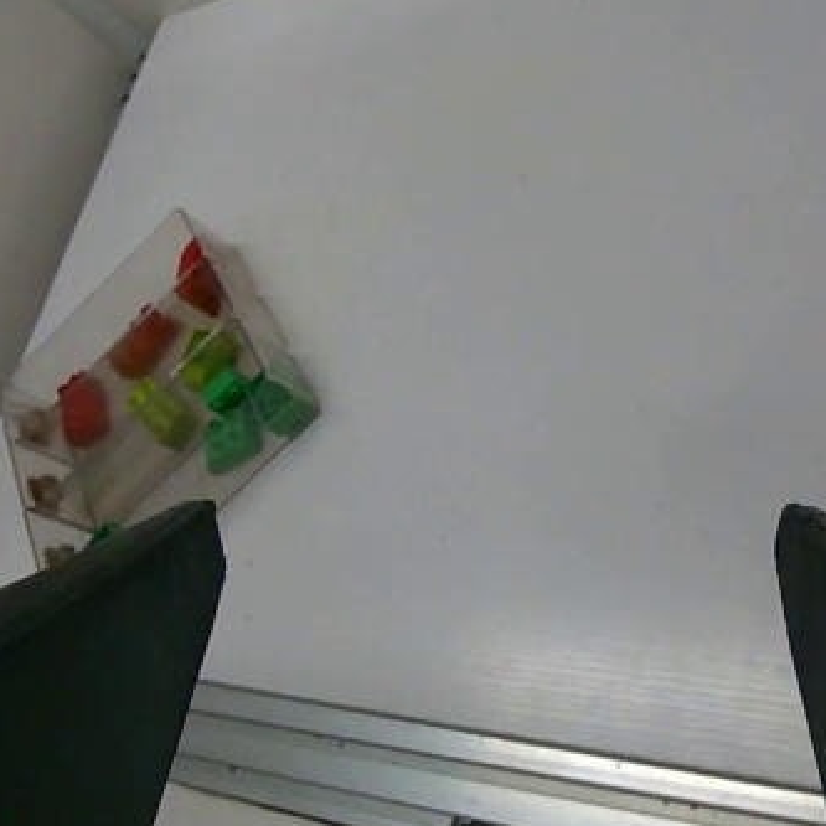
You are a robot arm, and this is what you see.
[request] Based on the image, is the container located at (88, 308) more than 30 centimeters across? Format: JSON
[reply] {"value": false}
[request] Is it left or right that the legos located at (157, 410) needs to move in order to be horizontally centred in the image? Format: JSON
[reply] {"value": "right"}
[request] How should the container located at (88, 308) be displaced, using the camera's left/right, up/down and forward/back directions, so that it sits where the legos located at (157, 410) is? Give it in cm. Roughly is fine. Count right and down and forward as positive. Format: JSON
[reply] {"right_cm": 8, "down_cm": 9, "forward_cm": -4}
